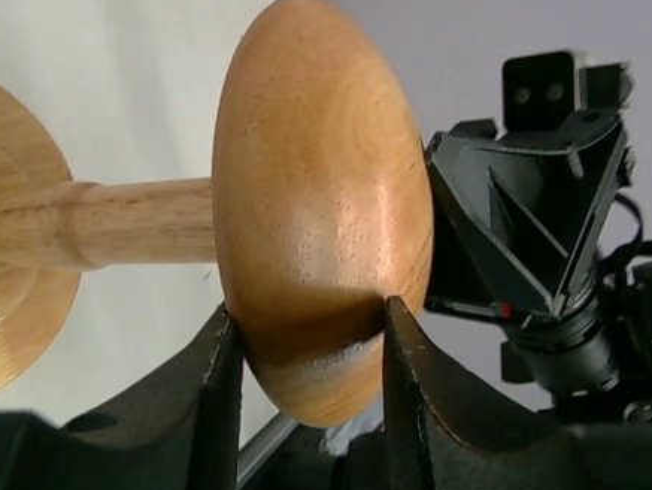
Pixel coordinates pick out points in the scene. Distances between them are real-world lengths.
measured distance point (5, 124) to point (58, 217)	9.5 cm
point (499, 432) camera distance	6.7 cm
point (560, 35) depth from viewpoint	68.4 cm
